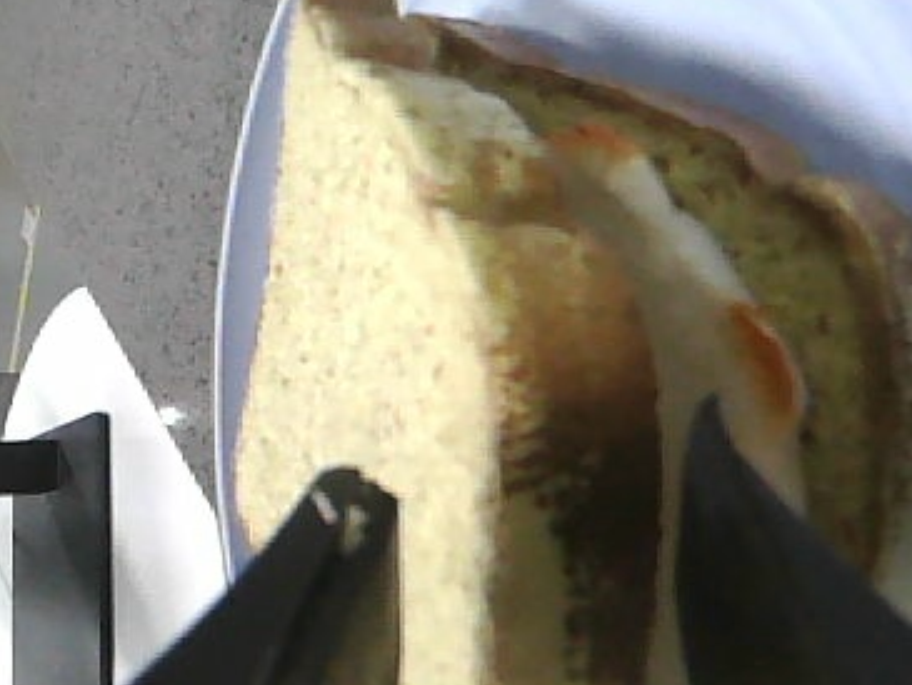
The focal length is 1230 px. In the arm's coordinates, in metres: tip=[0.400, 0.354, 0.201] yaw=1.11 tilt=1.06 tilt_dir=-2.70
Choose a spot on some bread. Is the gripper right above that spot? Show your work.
Bread: at (468, 343)
Going straight down, the gripper lands at: (538, 554)
Offset right in the image ≈ 0.001 m
Offset up in the image ≈ 0.019 m
Image right, in the arm's axes = (cos(yaw), sin(yaw)) = (cos(1.11), sin(1.11)) = (0.445, 0.896)
Image up, in the arm's axes = (-sin(yaw), cos(yaw)) = (-0.896, 0.445)
Move = offset right * image right + offset up * image up = 0.001 * (0.445, 0.896) + 0.019 * (-0.896, 0.445) = (-0.017, 0.009) m
New position = tip + move = (0.400, 0.354) + (-0.017, 0.009) = (0.383, 0.363) m
Distance to move = sqrt((-0.017)^2 + 0.009^2) = 0.019 m
Lined up (within 0.02 m)? 0.019 < 0.02, so yes
